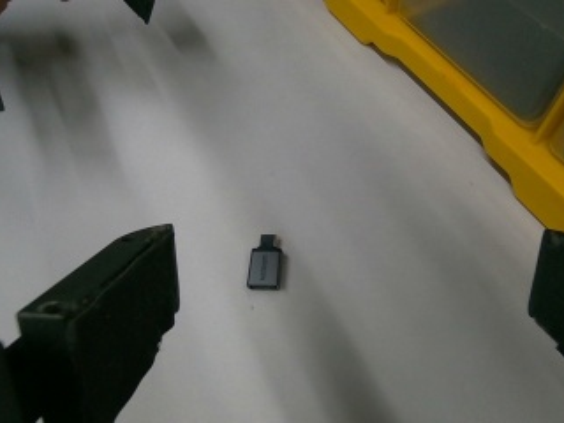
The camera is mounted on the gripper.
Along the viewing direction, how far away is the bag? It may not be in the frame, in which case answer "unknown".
unknown
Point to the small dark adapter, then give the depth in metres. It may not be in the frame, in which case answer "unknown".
[265, 267], 0.176 metres
